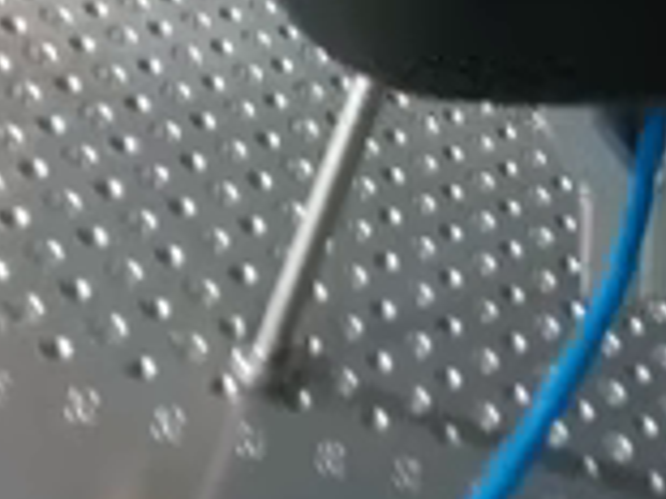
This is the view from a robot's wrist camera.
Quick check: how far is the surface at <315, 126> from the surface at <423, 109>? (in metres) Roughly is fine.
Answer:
about 0.04 metres
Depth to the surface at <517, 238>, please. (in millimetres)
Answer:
about 411 millimetres
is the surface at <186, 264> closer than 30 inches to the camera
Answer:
yes
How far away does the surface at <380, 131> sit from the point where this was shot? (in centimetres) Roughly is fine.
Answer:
about 43 centimetres
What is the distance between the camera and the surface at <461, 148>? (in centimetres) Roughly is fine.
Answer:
about 44 centimetres
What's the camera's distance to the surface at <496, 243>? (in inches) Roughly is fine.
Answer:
about 16 inches
